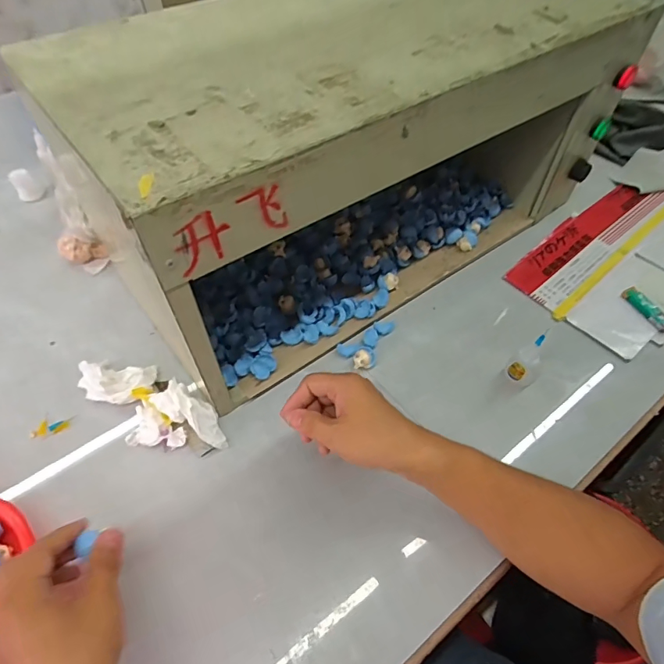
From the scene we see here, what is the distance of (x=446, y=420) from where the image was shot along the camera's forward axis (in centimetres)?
51.2

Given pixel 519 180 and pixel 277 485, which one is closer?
pixel 277 485

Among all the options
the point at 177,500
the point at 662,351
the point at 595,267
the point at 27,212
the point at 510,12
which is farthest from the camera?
the point at 27,212

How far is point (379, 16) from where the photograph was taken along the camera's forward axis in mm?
501

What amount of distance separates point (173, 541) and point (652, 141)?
0.970m

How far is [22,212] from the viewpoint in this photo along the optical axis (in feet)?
2.441

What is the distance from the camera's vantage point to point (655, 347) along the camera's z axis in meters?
0.572

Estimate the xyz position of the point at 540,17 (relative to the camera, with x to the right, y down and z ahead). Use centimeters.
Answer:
(22.7, -33.6, 50.6)

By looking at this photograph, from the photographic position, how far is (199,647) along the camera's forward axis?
380 mm

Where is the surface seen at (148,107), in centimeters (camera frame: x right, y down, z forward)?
(-14.7, -17.9, 39.1)

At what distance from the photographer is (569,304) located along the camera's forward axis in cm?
61.7

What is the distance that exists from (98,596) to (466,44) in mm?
586

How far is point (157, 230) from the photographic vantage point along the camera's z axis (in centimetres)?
32.7

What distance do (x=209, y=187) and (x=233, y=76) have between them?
0.149 m

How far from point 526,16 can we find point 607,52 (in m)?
0.111

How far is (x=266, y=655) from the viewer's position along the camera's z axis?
1.238ft

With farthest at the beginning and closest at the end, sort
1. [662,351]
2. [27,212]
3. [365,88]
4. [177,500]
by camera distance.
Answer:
[27,212], [662,351], [177,500], [365,88]

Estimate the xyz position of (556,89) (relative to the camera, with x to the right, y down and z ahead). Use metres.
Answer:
(0.251, -0.267, 0.513)

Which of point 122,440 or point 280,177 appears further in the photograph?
point 122,440

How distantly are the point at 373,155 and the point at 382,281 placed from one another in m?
0.230

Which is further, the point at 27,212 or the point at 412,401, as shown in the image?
the point at 27,212

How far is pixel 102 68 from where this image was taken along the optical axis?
0.429 m

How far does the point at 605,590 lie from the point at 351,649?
22.8cm
